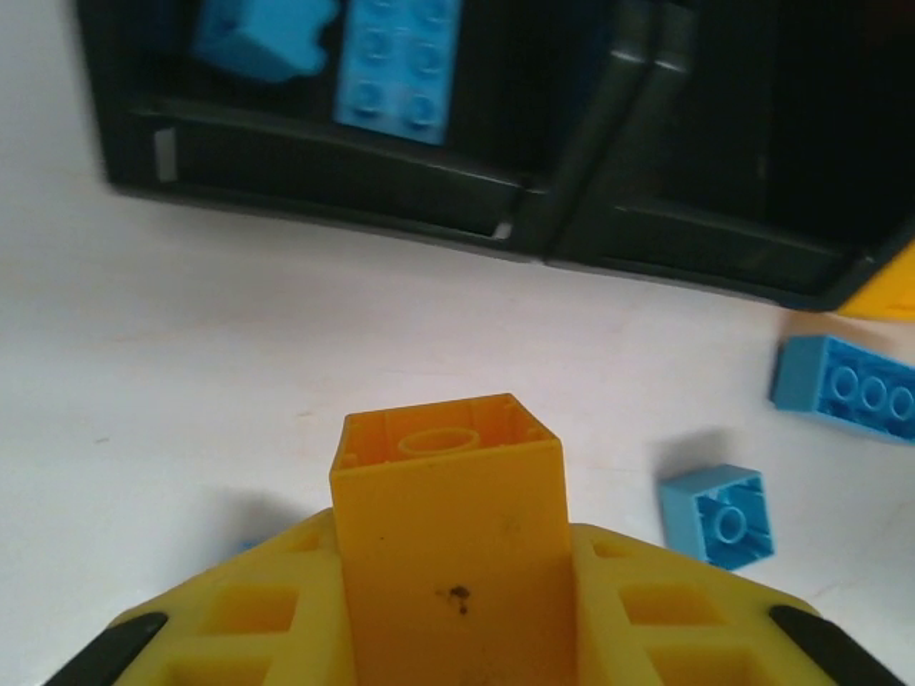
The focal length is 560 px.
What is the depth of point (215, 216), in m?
0.17
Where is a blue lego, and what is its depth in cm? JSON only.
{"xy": [712, 508], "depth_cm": 20.2}
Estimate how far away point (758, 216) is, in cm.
23.2
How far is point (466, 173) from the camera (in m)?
0.15
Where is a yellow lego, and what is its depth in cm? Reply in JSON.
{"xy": [446, 572], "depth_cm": 7.6}
